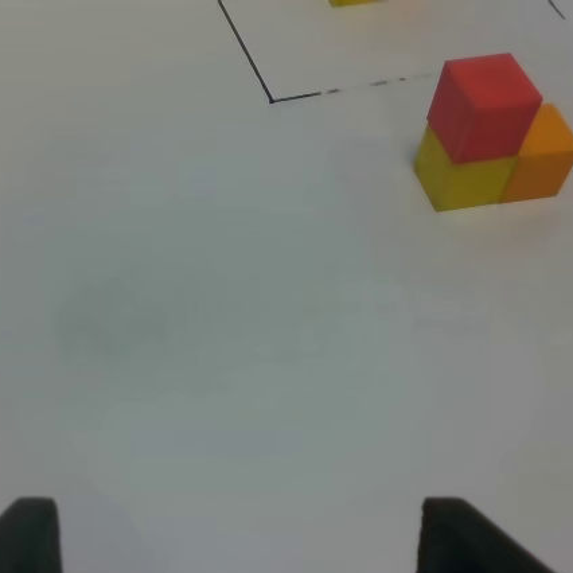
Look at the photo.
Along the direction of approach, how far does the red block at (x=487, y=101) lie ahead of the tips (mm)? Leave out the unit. 330
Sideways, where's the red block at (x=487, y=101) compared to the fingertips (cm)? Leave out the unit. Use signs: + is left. -13.3
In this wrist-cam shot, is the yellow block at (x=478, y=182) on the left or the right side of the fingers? right
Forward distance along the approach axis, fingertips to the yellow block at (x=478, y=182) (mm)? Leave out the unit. 352
